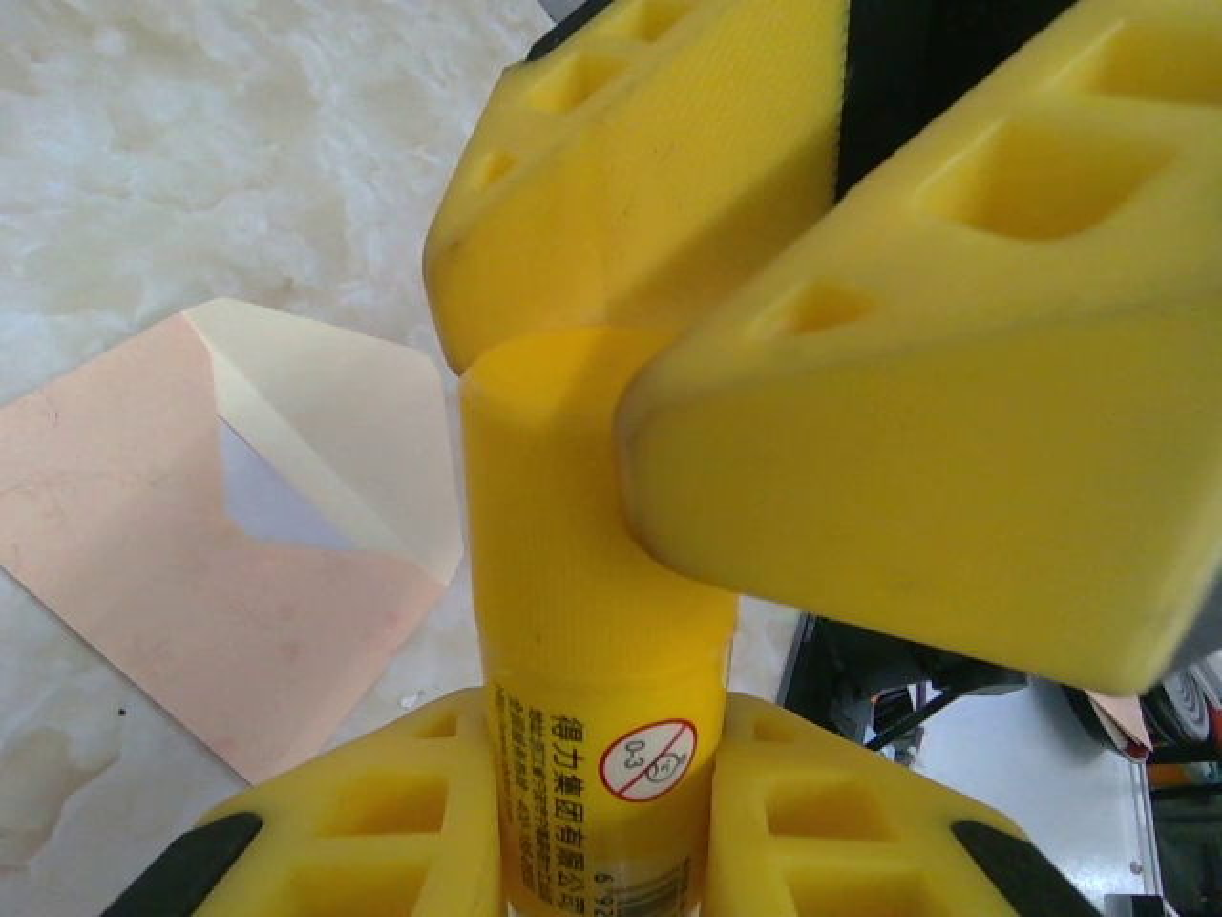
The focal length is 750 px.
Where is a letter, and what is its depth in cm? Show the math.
Position in the image: (273, 507)
Opposite edges: (244, 530), (288, 483)
Size in the image = sqrt((288 - 244)^2 + (530 - 483)^2) = 64 px
Actual size ≈ 2.6 cm
Depth = focal length * actual size / size in the image = 750 * 2.6 / 64 = 30.5 cm
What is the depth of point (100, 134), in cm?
31.1
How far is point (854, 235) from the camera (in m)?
0.05
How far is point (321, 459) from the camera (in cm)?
32.4
